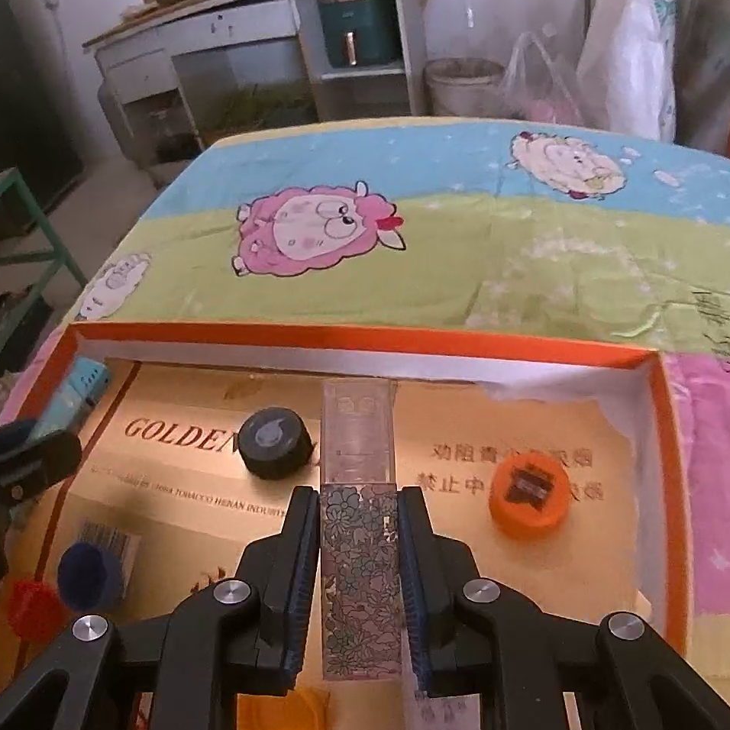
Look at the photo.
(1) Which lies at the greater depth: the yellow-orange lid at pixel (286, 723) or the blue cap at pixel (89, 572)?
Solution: The blue cap
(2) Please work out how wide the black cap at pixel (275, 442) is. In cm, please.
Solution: Roughly 2.9 centimetres
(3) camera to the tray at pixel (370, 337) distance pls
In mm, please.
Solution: Roughly 194 millimetres
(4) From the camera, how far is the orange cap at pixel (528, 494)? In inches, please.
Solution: Roughly 6.1 inches
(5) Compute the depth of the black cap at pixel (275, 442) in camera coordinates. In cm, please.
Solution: Roughly 18.7 centimetres
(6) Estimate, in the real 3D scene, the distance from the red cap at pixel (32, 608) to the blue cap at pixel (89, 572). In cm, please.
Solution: Roughly 3.9 centimetres
